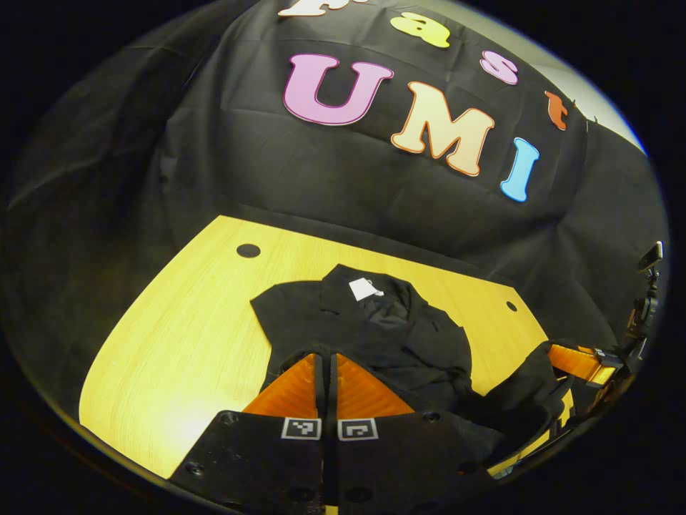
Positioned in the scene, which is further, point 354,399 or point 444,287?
point 444,287

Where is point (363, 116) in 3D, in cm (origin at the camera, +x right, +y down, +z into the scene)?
(6.6, -46.3, 54.0)

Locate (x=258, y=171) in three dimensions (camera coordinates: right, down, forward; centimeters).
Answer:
(-26.7, -31.4, 64.0)

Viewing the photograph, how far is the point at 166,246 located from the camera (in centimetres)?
65.0

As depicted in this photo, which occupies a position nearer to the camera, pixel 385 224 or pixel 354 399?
pixel 354 399

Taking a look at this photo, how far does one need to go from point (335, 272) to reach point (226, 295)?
0.690 ft

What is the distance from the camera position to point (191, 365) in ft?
0.68

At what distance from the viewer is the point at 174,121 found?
0.44m

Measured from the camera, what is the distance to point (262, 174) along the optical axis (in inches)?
25.43

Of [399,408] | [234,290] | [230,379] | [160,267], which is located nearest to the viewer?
[399,408]

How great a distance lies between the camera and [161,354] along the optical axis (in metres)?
0.20

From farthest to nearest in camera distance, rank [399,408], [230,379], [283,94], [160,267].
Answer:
[160,267] > [283,94] > [230,379] > [399,408]

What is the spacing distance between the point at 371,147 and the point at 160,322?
2.270ft

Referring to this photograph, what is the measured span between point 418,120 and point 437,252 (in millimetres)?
536

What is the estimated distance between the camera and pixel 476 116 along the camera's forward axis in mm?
505

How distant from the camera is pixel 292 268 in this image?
1.464 ft

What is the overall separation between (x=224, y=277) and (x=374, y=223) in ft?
1.72

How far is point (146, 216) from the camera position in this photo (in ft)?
1.67

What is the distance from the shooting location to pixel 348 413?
0.08m

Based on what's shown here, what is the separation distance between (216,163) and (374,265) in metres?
0.64

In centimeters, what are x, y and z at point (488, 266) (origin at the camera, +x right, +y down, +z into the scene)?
(62.1, 4.1, 82.3)

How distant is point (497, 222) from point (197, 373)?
38.96 inches

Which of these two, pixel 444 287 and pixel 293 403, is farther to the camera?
pixel 444 287
